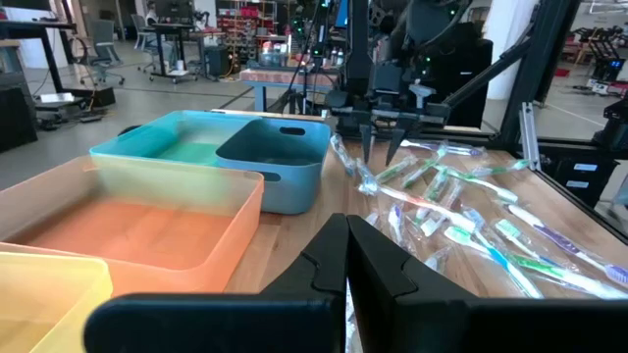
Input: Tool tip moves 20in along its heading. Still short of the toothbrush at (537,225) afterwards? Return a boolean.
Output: False
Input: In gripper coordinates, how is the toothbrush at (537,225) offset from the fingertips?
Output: 290mm to the right, 149mm down, 286mm forward.
